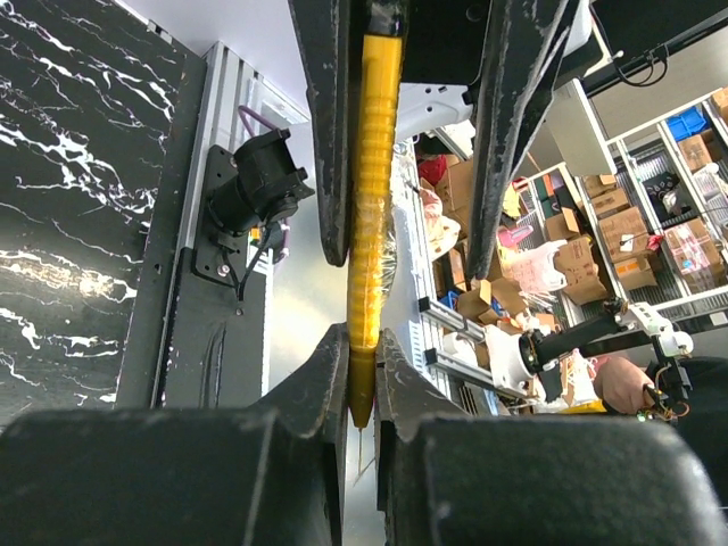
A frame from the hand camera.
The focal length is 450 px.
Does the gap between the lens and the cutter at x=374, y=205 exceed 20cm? no
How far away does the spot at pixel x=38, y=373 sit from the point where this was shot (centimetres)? 36.0cm
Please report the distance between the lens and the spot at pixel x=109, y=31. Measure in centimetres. 53.6cm
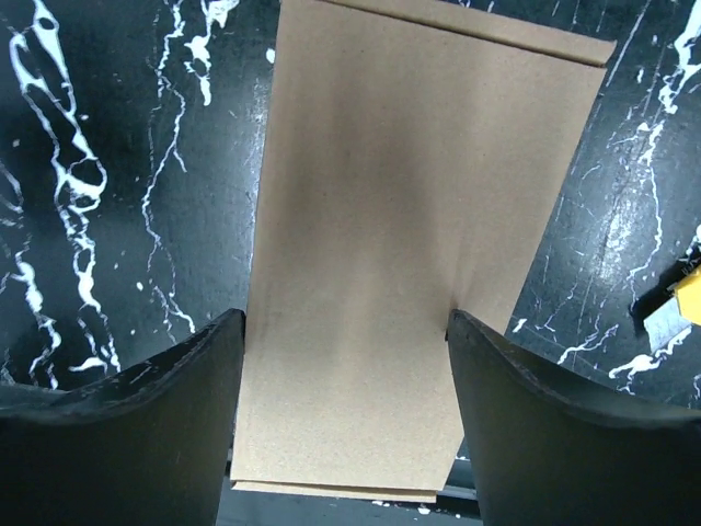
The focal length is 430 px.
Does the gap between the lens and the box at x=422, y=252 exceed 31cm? no
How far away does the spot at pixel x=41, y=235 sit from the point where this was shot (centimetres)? 21.7cm
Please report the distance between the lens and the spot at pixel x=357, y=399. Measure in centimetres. 15.8cm
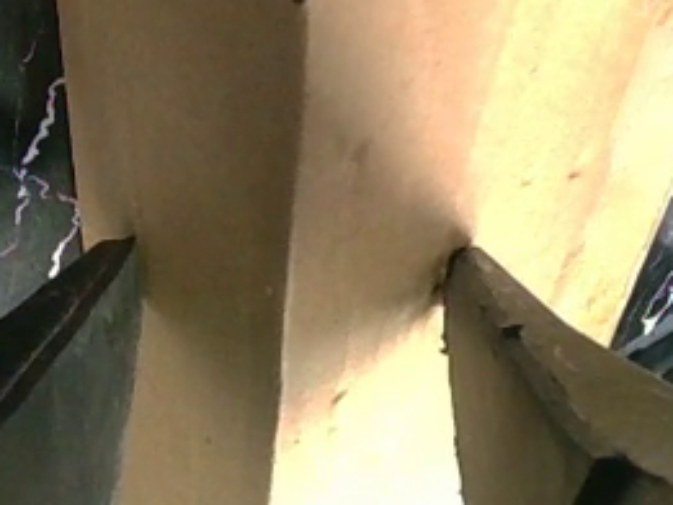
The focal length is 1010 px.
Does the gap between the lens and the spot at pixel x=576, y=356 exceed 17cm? no
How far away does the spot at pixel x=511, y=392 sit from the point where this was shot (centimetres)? 10.3cm
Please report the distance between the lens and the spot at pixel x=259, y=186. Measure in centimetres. 10.6cm
